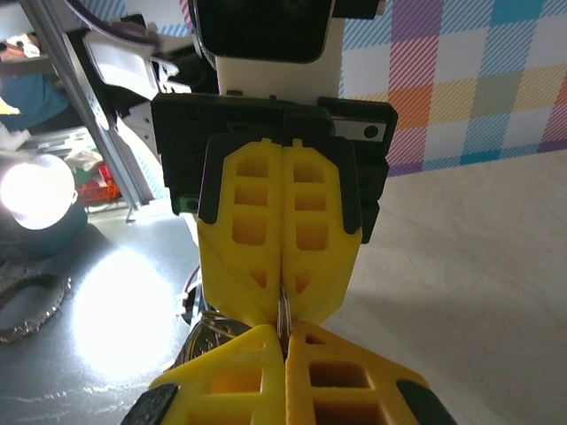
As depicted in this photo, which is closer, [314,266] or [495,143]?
[314,266]

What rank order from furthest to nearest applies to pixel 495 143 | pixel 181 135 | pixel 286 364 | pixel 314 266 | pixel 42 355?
pixel 495 143 > pixel 42 355 > pixel 181 135 > pixel 314 266 > pixel 286 364

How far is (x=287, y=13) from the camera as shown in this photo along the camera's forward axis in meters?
0.113

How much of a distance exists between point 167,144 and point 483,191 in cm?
66.4

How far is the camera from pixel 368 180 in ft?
0.512

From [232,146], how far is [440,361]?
42.3cm

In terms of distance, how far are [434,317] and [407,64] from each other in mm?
451

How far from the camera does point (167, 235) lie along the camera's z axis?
67.9cm

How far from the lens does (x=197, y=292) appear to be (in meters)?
0.561

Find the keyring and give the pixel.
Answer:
[283, 308]

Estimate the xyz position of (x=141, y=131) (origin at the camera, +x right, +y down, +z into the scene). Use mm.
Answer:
(-172, -103, 432)

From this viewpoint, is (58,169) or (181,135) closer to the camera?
(181,135)

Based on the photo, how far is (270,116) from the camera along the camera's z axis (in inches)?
5.28

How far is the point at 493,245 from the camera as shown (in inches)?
21.48

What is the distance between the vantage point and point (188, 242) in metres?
0.656

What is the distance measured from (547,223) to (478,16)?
371 mm

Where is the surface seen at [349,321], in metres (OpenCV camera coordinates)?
(0.097, 0.150, 0.482)

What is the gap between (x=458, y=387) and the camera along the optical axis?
0.396 metres
